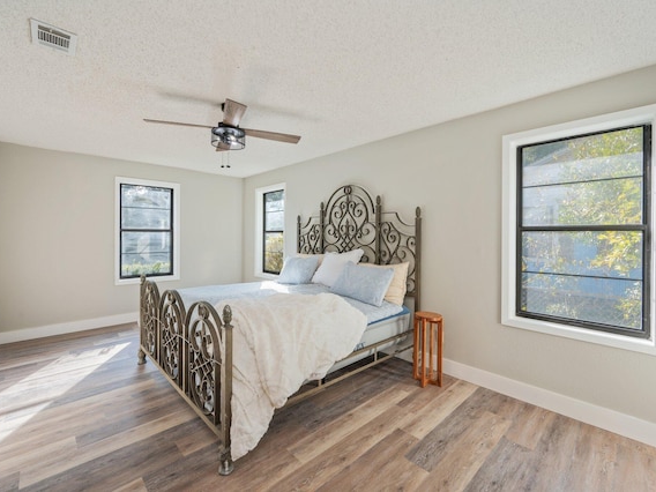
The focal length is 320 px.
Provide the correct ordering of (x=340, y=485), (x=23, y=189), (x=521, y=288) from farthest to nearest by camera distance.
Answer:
1. (x=23, y=189)
2. (x=521, y=288)
3. (x=340, y=485)

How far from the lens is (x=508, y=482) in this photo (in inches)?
73.5

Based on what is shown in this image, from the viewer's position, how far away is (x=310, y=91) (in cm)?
255

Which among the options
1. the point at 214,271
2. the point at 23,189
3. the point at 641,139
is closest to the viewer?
the point at 641,139

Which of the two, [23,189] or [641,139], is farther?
[23,189]

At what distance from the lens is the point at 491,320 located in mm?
2984

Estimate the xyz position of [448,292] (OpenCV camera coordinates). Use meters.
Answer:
(1.21, 0.47, 3.25)

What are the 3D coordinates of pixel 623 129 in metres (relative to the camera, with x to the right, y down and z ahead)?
(2.18, -0.86, 2.44)

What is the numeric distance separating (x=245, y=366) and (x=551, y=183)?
9.30 ft

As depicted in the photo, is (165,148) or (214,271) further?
(214,271)

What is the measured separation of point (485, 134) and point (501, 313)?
1.64 metres

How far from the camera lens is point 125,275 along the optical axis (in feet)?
15.8

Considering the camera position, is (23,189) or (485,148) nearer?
(485,148)

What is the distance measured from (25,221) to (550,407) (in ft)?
20.0

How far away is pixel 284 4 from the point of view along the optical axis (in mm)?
1599

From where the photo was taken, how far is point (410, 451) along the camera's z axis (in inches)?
82.7

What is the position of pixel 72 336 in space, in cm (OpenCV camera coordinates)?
(-343, 121, 410)

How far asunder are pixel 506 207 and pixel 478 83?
1066 millimetres

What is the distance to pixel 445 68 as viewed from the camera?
2235mm

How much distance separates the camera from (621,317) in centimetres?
245

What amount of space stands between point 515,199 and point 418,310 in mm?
1414

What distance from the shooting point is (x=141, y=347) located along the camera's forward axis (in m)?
3.29

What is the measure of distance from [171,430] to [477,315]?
9.01 feet
